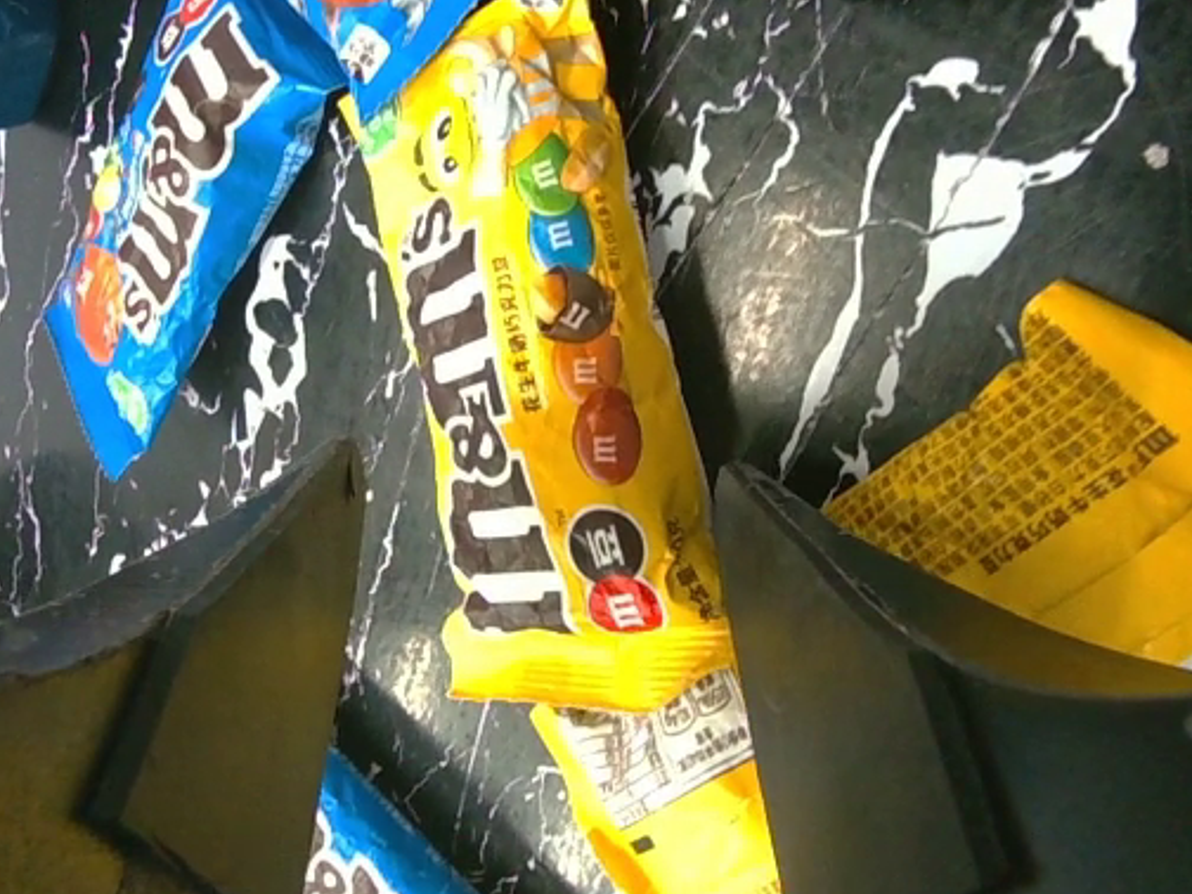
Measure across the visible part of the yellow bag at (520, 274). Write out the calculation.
True size ≈ 11.8 cm
Edges: (476, 12), (593, 705)
Apparent size = √((593 - 476)² + (705 - 12)²) = 703 px
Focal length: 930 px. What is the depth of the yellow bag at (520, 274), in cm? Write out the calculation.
Distance = focal length · true size / apparent size = 930 · 11.8 / 703 = 15.6 cm
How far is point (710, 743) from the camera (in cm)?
14.4
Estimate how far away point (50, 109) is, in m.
0.288
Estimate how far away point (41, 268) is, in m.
0.299
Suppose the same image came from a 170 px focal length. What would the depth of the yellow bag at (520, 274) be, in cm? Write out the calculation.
Distance = focal length · true size / apparent size = 170 · 11.8 / 703 = 2.9 cm
